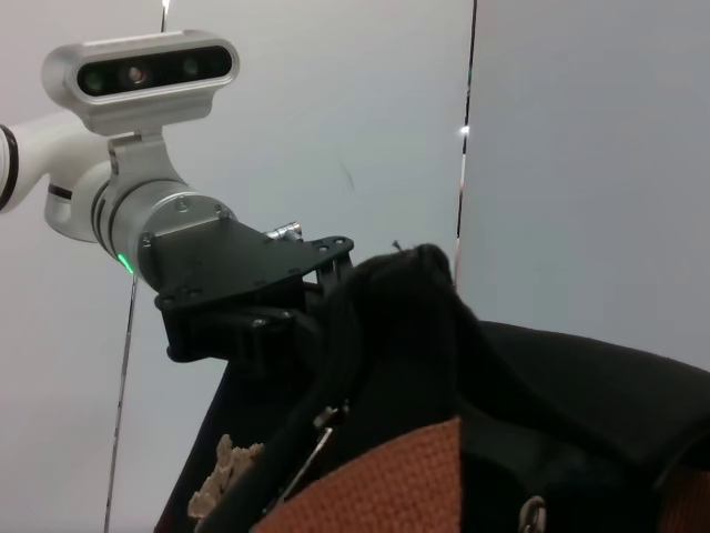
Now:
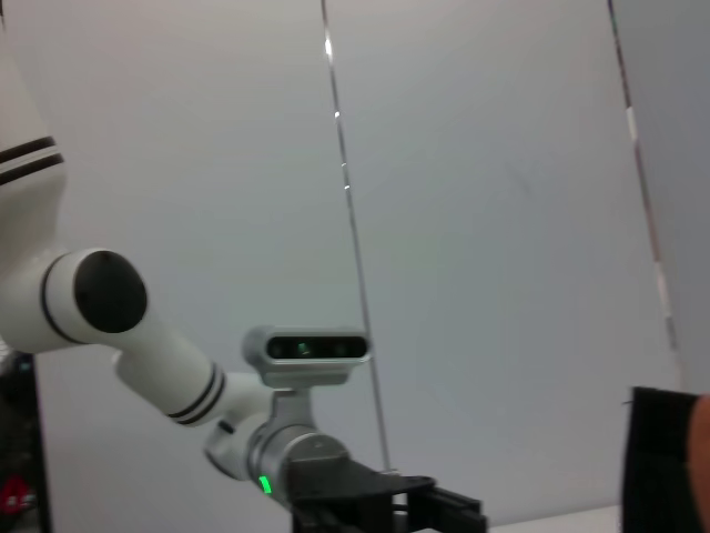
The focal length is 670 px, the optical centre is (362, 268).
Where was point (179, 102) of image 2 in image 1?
out of view
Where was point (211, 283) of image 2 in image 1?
out of view
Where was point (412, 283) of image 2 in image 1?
hidden
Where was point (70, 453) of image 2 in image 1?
out of view
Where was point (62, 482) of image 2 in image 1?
out of view
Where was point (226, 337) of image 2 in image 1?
out of view
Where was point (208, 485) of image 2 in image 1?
out of view
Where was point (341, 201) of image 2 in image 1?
hidden
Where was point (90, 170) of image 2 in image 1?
out of view
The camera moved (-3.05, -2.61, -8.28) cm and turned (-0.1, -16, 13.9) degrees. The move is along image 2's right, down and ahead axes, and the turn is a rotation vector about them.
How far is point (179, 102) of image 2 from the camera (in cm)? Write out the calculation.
Same point in image 1: out of view, so can't triangulate
Depth by eye ~ 84.4 cm
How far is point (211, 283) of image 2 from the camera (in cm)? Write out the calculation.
Same point in image 1: out of view, so can't triangulate
Depth by eye ~ 82.7 cm
